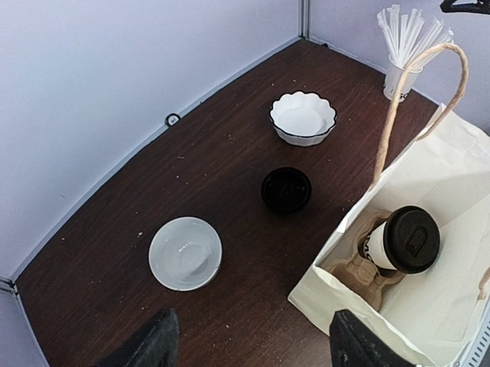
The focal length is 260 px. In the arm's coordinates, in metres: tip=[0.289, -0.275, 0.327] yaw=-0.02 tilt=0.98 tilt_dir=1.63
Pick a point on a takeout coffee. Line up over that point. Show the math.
Takeout coffee: at (403, 245)
Where the gripper would land: (275, 331)
Offset right in the picture: about 0.162 m
Offset up in the picture: about 0.085 m
Picture right, in the arm's axes = (cos(yaw), sin(yaw)) = (cos(-0.02), sin(-0.02)) = (1.000, -0.020)
Picture up, in the arm's axes = (-sin(yaw), cos(yaw)) = (0.020, 1.000)
Move = offset right * picture right + offset up * picture up = 0.162 * (1.000, -0.020) + 0.085 * (0.020, 1.000) = (0.164, 0.082) m
Target = tip + move = (0.289, -0.275) + (0.164, 0.082) = (0.453, -0.193) m
Length of the move = sqrt(0.164^2 + 0.082^2) = 0.183 m
Lined up to begin with (within 0.02 m)? 0.183 >= 0.02, so no
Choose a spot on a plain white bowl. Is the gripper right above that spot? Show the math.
Plain white bowl: at (184, 254)
Where the gripper would land: (275, 331)
Offset right in the picture: about -0.146 m
Offset up in the picture: about 0.121 m
Picture right, in the arm's axes = (cos(yaw), sin(yaw)) = (cos(-0.02), sin(-0.02)) = (1.000, -0.020)
Picture up, in the arm's axes = (-sin(yaw), cos(yaw)) = (0.020, 1.000)
Move = offset right * picture right + offset up * picture up = -0.146 * (1.000, -0.020) + 0.121 * (0.020, 1.000) = (-0.144, 0.124) m
Target = tip + move = (0.289, -0.275) + (-0.144, 0.124) = (0.145, -0.151) m
Length of the move = sqrt((-0.144)^2 + 0.124^2) = 0.190 m
Lined up (within 0.02 m)? 0.190 >= 0.02, so no
